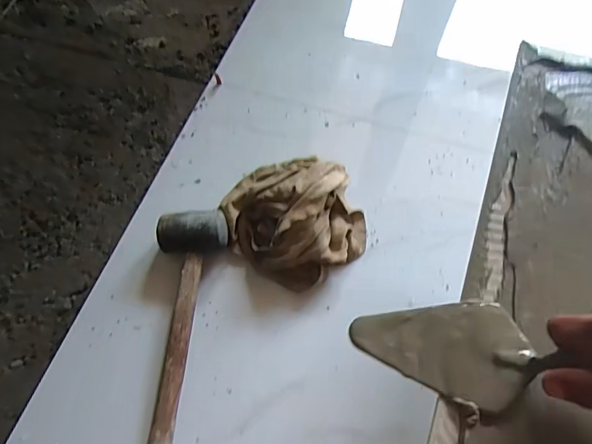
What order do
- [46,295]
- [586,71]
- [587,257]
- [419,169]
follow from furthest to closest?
[419,169] > [46,295] > [586,71] > [587,257]

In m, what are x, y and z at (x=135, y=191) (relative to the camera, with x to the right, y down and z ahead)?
(-0.228, -0.043, 0.607)

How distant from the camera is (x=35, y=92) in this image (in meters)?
0.677

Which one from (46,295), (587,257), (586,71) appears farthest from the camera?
(46,295)

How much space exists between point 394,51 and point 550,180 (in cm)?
40.9

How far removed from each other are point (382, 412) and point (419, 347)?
6.43 inches

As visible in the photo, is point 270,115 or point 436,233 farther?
point 270,115

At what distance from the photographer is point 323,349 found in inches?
20.12

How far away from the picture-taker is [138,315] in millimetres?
530

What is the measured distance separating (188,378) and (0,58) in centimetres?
63.7

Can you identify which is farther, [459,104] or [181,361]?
[459,104]

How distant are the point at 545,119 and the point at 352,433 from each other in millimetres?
390

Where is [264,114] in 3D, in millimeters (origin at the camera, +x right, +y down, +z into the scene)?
(-49, -168, 664)

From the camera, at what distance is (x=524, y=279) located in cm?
37.2

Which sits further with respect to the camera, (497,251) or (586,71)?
(586,71)

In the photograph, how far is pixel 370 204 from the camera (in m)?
0.597

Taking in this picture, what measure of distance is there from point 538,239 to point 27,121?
0.724 m

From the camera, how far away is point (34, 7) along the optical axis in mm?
819

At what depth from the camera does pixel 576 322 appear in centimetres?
29.2

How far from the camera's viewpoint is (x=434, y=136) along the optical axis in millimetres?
647

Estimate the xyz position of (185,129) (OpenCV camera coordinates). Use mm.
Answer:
(-169, -140, 650)

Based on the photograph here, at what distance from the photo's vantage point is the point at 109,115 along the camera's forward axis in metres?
0.667

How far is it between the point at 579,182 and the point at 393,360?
245 millimetres
